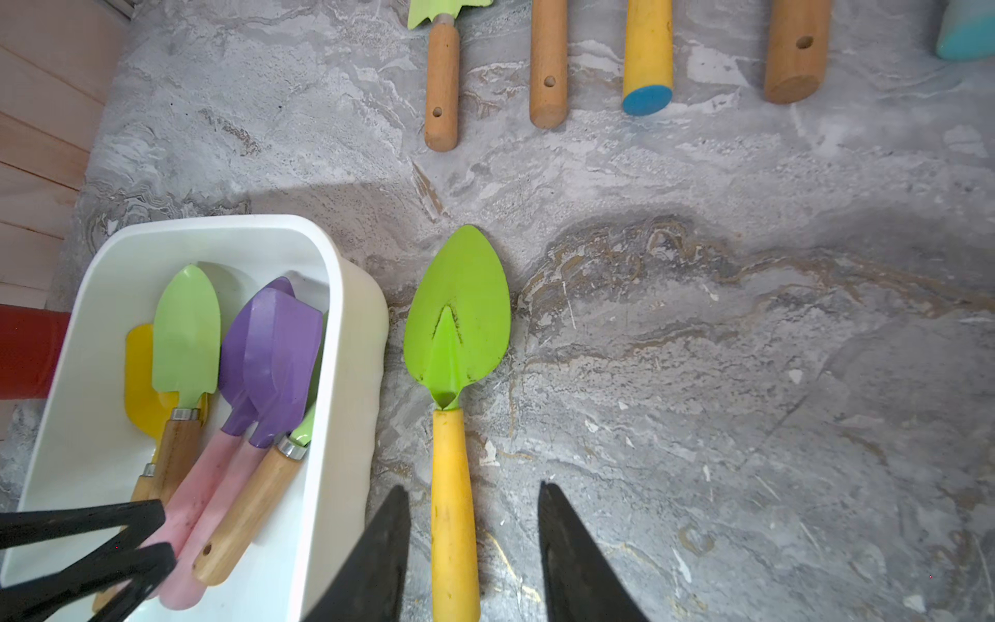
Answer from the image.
In image coordinates, the green-bladed shovel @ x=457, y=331 lies on the following side of the gripper: left.
Horizontal side of the yellow handle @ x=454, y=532 where the fingertips appear: right
In this shot, the vertical image direction of the yellow handle with respect to the green-bladed shovel is down.
